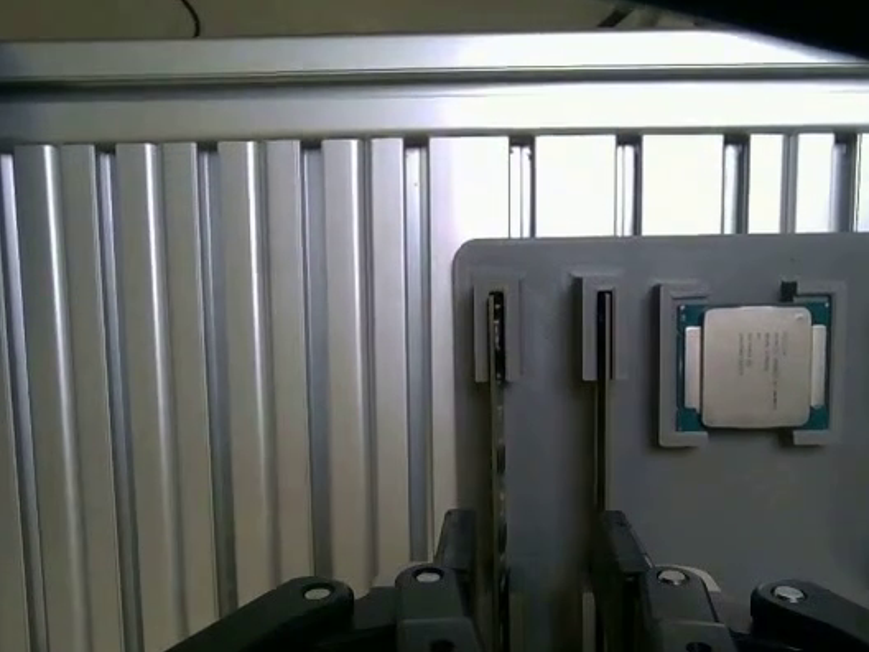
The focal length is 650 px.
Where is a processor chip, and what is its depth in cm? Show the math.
Pixel: (756, 367)
Edges: (755, 307), (755, 427)
Size in pixels = 427 - 307 = 120 px
Real size: about 4.2 cm
Distance = focal length * real size / size in pixels = 650 * 4.2 / 120 = 22.8 cm
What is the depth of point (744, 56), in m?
0.236
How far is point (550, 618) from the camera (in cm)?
24.7
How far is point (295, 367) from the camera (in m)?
0.253
